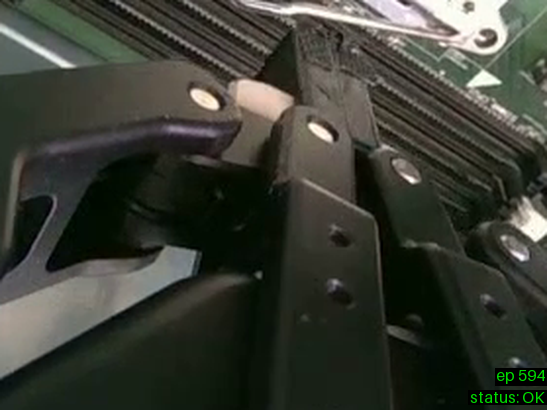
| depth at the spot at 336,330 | 7.8 cm |
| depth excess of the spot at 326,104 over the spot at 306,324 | 5.5 cm |
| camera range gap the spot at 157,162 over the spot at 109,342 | 3.2 cm |
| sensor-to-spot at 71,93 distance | 9.5 cm |
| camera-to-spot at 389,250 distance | 10.7 cm |
